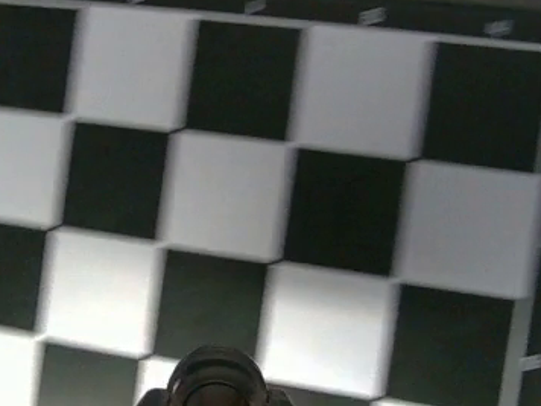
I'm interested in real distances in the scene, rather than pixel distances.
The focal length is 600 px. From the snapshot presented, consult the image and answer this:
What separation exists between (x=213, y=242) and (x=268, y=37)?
5.7 cm

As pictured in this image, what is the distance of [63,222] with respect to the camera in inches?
6.45

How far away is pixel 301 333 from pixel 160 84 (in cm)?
7.8

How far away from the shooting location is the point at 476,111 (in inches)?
6.22

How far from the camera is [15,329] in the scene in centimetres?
16.4

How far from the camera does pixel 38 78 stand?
0.541ft

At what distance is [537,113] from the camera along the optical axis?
15.7cm

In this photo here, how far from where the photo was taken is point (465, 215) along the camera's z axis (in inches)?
6.22

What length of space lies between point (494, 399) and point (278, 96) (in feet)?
0.32

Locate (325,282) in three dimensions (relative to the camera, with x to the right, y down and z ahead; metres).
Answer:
(0.014, 0.021, 0.159)

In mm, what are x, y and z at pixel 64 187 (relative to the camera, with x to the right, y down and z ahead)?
(-58, -4, 164)

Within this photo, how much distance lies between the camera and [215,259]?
0.16 metres

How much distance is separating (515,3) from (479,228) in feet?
0.19

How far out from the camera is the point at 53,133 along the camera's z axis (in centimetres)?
16.4

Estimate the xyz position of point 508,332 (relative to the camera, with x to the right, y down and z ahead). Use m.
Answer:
(0.060, 0.033, 0.157)

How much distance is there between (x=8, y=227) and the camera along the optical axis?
0.540ft

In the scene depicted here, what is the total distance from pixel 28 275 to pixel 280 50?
0.310ft

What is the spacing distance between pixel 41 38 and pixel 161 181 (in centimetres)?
5.4
